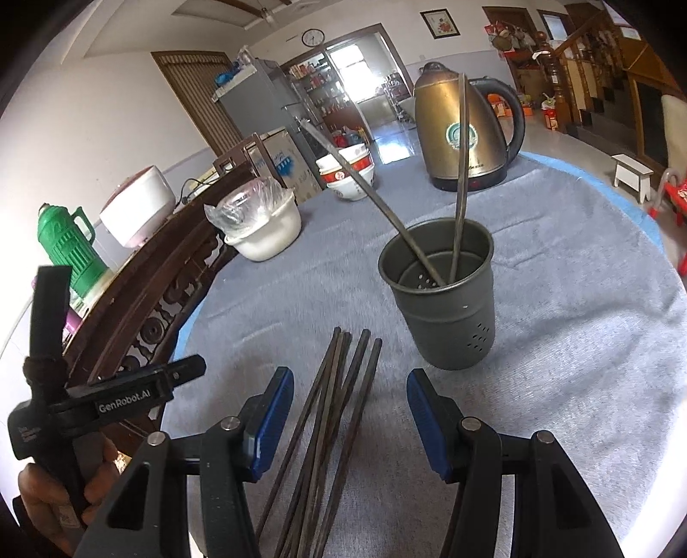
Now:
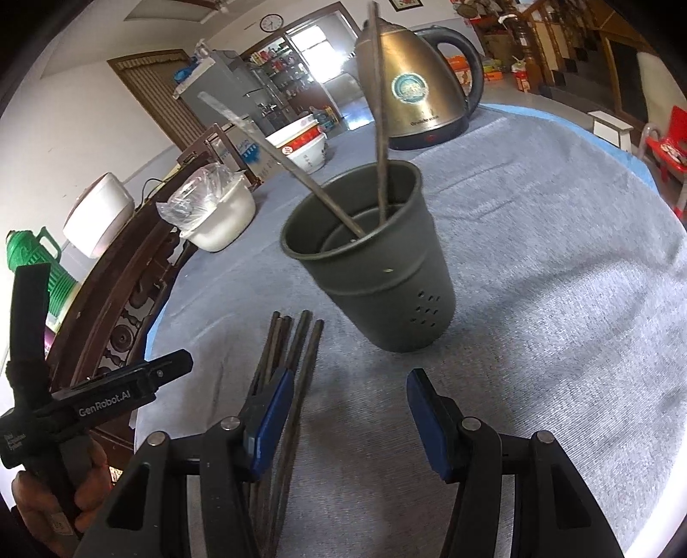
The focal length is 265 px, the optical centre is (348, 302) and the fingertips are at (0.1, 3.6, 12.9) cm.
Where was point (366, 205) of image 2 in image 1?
[438, 249]
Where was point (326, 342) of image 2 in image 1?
[384, 357]
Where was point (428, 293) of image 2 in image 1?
[483, 325]
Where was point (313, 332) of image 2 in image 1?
[373, 349]
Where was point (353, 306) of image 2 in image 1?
[424, 330]
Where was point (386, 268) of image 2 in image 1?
[464, 305]
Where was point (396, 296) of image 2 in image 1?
[462, 326]
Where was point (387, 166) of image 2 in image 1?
[463, 223]
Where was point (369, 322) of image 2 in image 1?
[433, 344]
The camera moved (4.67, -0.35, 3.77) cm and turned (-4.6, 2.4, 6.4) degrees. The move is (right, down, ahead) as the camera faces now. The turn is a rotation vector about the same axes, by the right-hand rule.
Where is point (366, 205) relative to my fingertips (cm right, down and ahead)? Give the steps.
In image 1: (438, 249)
Lens distortion: too large to triangulate
Depth ≈ 16.2 cm
Right of the camera ≈ 1.2 cm
Down from the camera ≈ -6.3 cm
From the fingertips = (right, down, depth) - fingertips = (1.2, -6.3, 16.2) - (0.1, 3.6, 12.9) = (1.1, -9.9, 3.3) cm
Is that point where the fingertips would close? no
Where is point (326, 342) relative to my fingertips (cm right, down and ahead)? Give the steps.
In image 1: (384, 357)
Lens distortion: small
Corrected for the turn = (384, 357) rotated by (4.6, -2.4, -6.4) degrees = (377, 331)
Disparity in x = 377 - 326 = 51 px
Pixels from centre = 377 - 348 = 29 px
Depth = (focal length * move right - pixels from centre * move ahead) / disparity = (265 * 4.67 - 29 * 3.77) / 51 = (1237.55 - 109.33) / 51 = 1128.22 / 51 = 22.1 cm
Right of the camera = (x - centre x) * depth / focal length = (326 - 348) * 22.1 / 265 = -1.8 cm
Down from the camera = (y - centre y) * depth / focal length = (342 - 302) * 22.1 / 265 = 3.3 cm
From the fingertips = (right, down, depth) - fingertips = (-1.8, 3.3, 22.1) - (0.1, 3.6, 12.9) = (-1.9, -0.3, 9.2) cm
Is that point where the fingertips would close? no
